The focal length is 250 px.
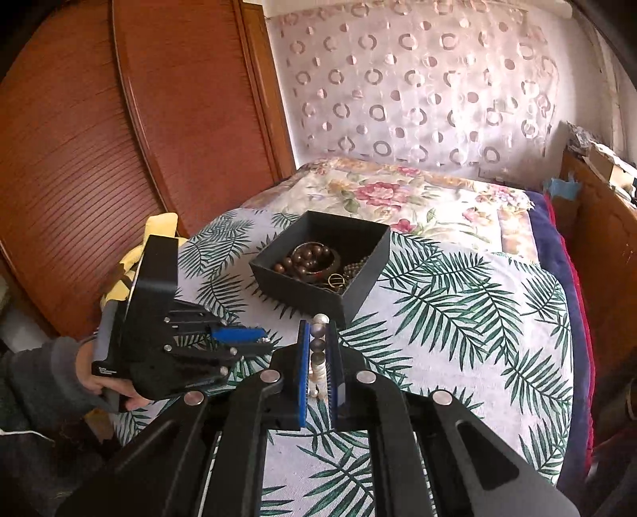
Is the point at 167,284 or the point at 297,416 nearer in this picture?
the point at 297,416

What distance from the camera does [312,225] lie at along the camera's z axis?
1.157ft

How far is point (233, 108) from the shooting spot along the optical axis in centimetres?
98.6

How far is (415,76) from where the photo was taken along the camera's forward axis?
131.1 cm

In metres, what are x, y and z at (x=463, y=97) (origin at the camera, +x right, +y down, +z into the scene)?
(1.070, -1.256, 1.232)

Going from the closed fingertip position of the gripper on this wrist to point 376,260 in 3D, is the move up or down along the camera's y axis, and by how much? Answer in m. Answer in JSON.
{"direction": "up", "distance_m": 0.045}

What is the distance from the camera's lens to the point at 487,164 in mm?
1471

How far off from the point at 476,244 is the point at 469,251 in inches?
20.82

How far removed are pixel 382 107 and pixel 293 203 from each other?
1310mm

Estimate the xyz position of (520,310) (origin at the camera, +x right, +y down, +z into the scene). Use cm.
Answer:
(24.5, 5.1, 21.7)

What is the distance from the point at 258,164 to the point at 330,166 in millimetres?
413

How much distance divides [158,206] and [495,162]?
2207 mm

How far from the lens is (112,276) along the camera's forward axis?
520mm

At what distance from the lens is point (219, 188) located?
107.9 centimetres

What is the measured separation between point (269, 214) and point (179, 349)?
35.8 centimetres

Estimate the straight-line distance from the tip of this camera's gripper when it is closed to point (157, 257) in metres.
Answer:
0.123

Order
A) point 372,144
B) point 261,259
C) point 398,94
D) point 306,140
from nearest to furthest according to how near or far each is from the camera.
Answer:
point 261,259 → point 398,94 → point 372,144 → point 306,140

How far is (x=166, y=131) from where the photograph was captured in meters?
0.736

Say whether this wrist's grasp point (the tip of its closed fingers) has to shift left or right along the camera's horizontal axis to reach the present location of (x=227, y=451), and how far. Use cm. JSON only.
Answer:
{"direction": "left", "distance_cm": 2.4}

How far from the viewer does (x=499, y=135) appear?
1263mm

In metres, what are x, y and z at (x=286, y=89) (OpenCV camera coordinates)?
(-0.290, -1.672, 1.836)

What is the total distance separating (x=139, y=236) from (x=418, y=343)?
1.018 meters

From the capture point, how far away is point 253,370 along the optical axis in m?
0.237

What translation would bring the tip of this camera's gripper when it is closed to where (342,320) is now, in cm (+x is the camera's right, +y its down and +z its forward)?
(2.5, 1.7, 11.7)

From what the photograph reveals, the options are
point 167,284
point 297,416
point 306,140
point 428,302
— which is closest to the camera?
point 297,416

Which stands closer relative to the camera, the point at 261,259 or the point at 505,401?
the point at 505,401

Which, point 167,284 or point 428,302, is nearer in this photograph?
point 167,284
